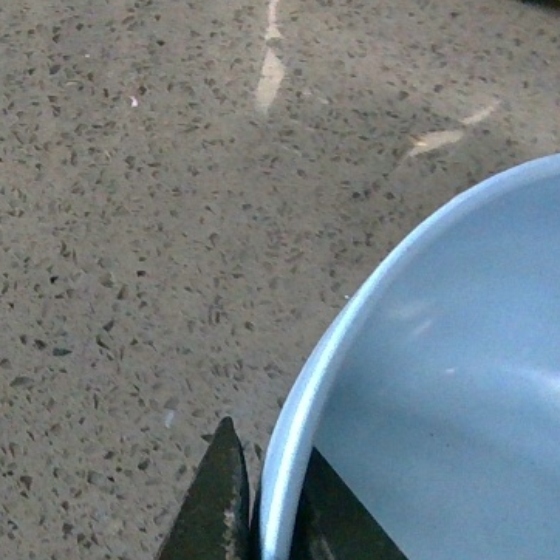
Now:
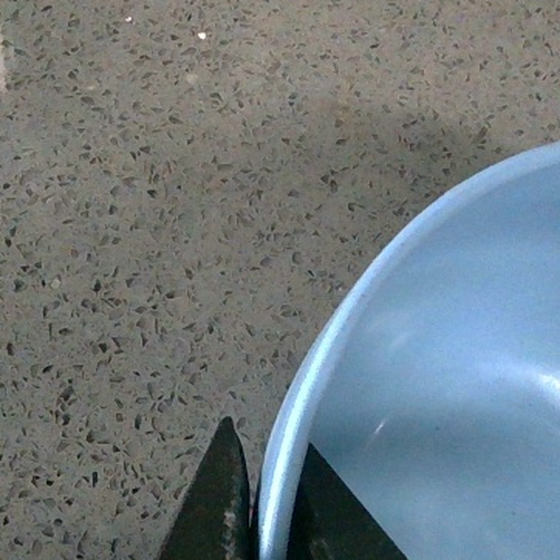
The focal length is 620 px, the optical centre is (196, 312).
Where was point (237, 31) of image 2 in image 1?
out of view
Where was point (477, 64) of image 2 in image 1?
out of view
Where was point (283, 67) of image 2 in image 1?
out of view
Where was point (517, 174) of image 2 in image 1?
moved
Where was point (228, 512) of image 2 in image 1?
on the gripper
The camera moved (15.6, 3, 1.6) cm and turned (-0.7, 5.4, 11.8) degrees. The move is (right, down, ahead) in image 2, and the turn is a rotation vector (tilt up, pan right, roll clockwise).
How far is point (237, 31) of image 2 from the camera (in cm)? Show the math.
In image 1: out of view, so can't triangulate
Depth by eye ≈ 16.8 cm
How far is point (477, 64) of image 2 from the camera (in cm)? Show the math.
In image 1: out of view, so can't triangulate
Depth by eye ≈ 17.4 cm
